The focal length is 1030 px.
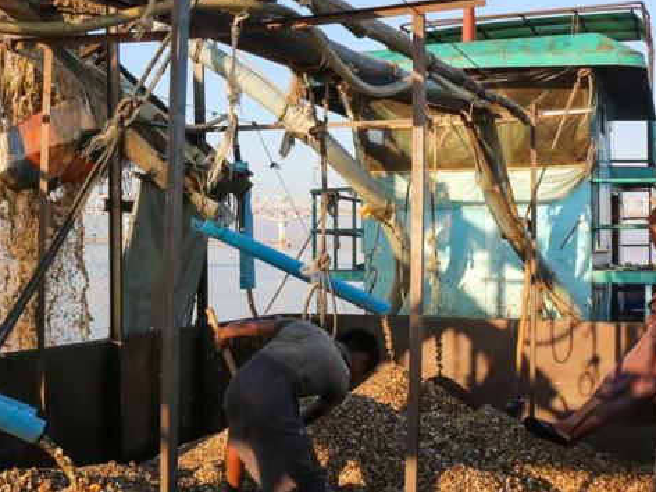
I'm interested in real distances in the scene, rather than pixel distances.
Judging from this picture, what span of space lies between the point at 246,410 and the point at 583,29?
23.0 feet

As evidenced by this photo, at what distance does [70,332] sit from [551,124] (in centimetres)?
502

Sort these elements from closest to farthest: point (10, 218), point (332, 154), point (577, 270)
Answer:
point (10, 218)
point (332, 154)
point (577, 270)

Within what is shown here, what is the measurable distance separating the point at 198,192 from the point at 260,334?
2.28m

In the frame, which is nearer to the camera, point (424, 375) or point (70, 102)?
point (70, 102)

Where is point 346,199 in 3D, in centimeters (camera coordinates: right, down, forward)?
(16, -42, 949)

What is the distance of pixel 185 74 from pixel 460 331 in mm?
6373

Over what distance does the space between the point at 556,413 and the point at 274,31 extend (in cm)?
511

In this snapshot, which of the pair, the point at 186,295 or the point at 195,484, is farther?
the point at 186,295

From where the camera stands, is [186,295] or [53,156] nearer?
[53,156]

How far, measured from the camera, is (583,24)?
10276 mm

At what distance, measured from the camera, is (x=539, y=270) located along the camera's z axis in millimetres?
9121

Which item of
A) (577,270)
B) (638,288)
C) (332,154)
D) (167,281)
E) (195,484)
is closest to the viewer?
(167,281)

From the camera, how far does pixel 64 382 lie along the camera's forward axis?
21.3ft

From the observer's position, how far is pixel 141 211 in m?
7.70

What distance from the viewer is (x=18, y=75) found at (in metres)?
6.18

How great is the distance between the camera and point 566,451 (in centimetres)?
742

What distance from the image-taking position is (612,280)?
9.65 meters

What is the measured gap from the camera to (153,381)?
7.48 meters

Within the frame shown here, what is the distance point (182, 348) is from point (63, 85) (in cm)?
250

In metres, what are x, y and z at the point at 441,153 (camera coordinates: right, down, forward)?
(1.08, -0.90, 10.29)

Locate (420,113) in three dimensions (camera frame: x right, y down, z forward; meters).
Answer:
(0.38, -0.56, 4.41)

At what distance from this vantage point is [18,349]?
6498mm
